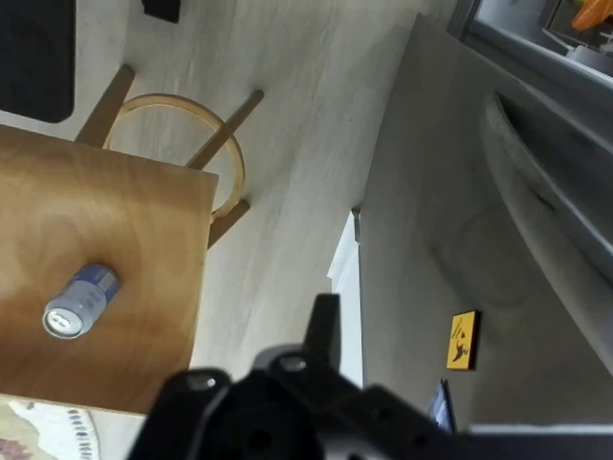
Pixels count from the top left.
* **breadth of the can:** 7 cm
* **distance from the can at pixel (82, 302) to the chair at pixel (136, 353):** 19 cm
* **the can camera depth:** 78 cm
* **the chair distance from viewpoint:** 94 cm
